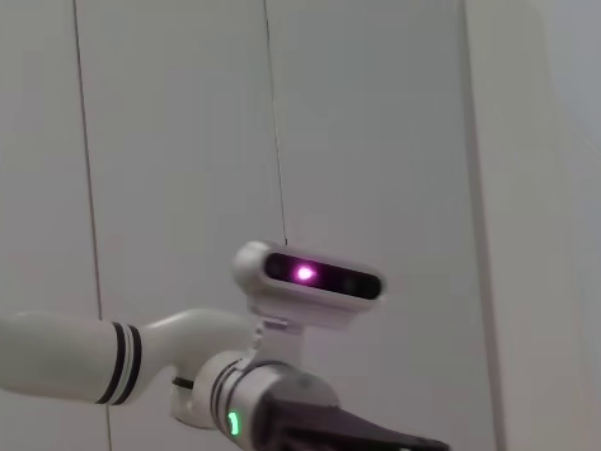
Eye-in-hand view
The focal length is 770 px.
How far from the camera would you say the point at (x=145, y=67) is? about 130.7 cm
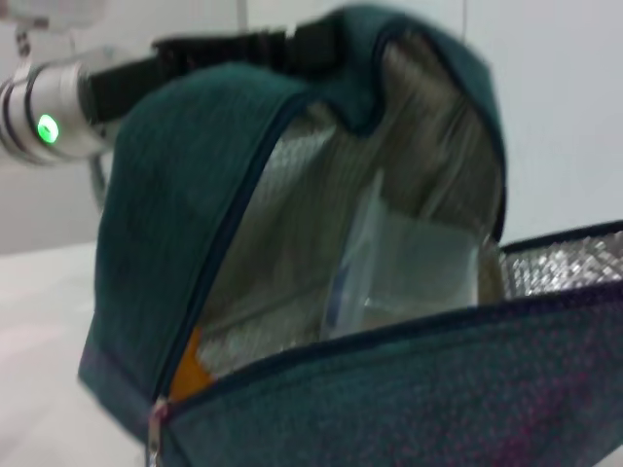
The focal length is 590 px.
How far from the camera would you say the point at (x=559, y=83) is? about 51.8 cm
